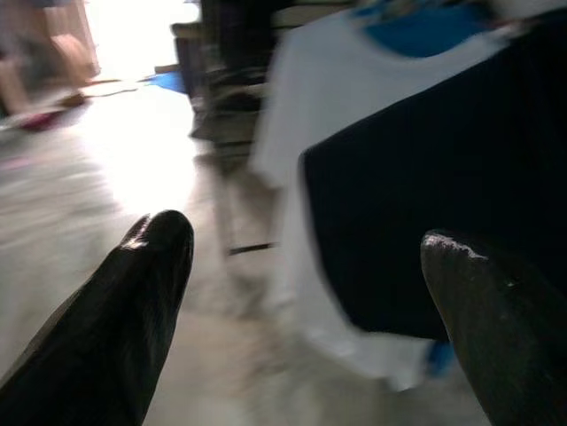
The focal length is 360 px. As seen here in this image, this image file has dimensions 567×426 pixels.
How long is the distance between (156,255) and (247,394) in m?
0.86

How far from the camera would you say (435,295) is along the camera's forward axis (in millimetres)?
96

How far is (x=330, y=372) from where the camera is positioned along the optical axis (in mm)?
886

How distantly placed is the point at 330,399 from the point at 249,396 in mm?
190

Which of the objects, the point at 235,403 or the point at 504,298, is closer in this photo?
the point at 504,298

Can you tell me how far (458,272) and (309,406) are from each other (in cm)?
85.8

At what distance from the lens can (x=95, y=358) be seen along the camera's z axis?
5.6 centimetres

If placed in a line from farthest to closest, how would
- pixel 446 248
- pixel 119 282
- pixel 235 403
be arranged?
pixel 235 403
pixel 446 248
pixel 119 282

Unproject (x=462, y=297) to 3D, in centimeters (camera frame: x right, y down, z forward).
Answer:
(4.0, 1.9, 8.1)

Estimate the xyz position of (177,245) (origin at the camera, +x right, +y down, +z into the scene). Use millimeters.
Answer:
(-26, 8, 88)

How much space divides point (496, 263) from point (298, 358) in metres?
0.91

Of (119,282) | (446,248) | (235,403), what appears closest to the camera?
(119,282)

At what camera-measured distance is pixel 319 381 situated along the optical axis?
0.87m

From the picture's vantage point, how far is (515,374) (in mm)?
65

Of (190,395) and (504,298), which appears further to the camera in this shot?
(190,395)

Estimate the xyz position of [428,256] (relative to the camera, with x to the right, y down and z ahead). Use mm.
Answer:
(40, 12, 99)

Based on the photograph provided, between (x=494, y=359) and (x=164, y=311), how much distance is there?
7.0 cm

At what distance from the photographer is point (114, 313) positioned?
0.199 feet

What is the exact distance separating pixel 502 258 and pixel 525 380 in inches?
0.92

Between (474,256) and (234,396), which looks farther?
(234,396)

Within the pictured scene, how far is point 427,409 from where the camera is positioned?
0.84 meters

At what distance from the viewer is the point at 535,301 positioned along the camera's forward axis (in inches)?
2.53

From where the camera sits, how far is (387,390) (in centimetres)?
86.1
